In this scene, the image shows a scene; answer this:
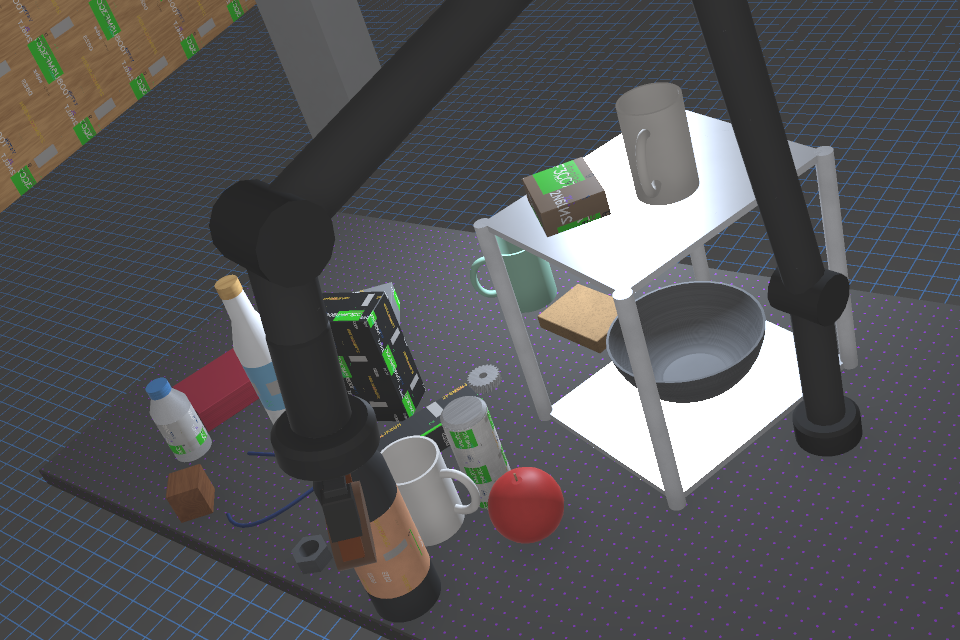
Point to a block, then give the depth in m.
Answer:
(190, 493), 1.403 m

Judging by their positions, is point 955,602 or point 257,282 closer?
point 257,282

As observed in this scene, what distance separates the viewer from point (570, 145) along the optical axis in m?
3.608

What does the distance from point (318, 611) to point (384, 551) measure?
4.186 ft

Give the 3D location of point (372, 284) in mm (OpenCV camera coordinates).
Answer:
(-166, -55, 1749)

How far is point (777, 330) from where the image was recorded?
4.539 feet

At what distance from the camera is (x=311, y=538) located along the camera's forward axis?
1308mm

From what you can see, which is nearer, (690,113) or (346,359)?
(690,113)

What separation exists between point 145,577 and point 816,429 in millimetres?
1823

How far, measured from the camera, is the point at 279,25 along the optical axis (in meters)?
3.812

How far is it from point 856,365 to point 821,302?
25.2 cm

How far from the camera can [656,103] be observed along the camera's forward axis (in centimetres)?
115.4

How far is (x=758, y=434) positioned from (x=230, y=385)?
2.399ft

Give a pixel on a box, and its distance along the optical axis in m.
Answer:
[374, 353], 1.395 m

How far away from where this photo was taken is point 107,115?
4.940m

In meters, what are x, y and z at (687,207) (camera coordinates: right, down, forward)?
(0.209, -0.113, 1.139)

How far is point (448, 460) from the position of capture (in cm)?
137.8

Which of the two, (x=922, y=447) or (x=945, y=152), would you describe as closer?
(x=922, y=447)

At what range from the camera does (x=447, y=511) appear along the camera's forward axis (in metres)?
1.260
